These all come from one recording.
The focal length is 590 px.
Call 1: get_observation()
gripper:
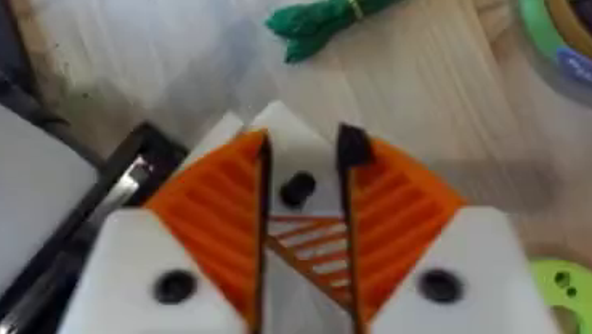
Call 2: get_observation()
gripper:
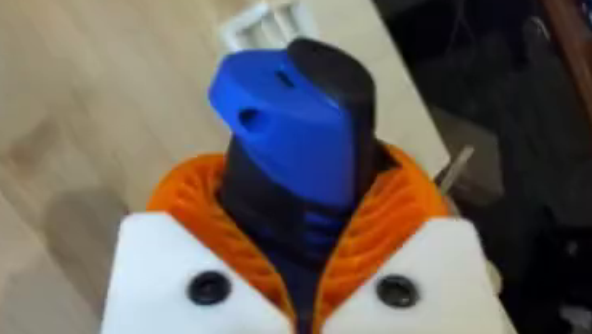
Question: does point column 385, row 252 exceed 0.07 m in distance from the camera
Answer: yes

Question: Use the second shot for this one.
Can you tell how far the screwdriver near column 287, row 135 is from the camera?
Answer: 0.148 m

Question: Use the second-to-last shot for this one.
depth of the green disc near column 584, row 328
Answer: 0.355 m

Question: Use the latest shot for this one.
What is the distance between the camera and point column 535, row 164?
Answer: 2.447 m

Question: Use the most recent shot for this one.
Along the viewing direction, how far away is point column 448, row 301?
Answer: 0.124 m

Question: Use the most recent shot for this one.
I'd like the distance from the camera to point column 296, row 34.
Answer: 0.417 m

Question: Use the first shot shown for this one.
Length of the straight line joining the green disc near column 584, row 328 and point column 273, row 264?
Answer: 0.193 m

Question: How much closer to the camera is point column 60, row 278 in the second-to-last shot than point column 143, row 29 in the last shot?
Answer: 0.189 m

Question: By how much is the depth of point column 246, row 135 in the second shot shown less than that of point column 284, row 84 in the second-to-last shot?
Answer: 0.244 m

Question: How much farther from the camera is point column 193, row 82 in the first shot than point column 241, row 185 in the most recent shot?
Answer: 0.242 m

